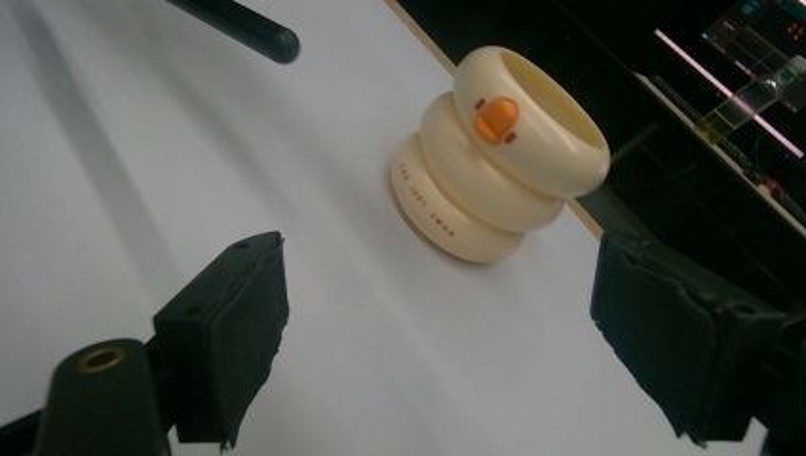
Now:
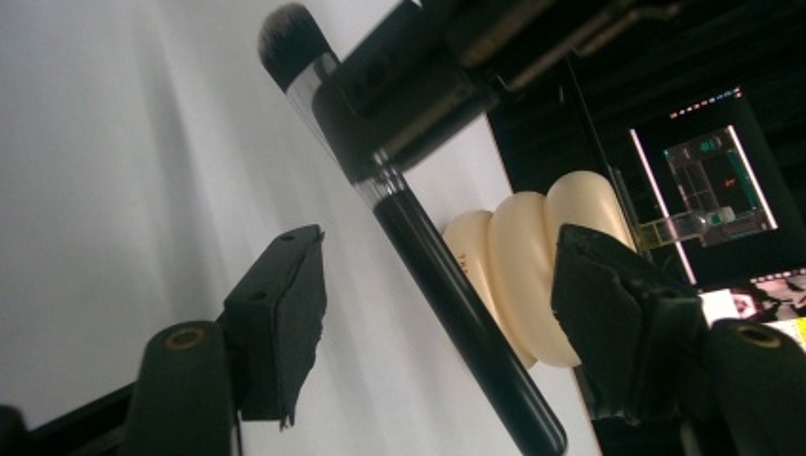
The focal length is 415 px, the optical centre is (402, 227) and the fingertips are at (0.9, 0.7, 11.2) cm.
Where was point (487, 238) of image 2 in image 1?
[423, 155]
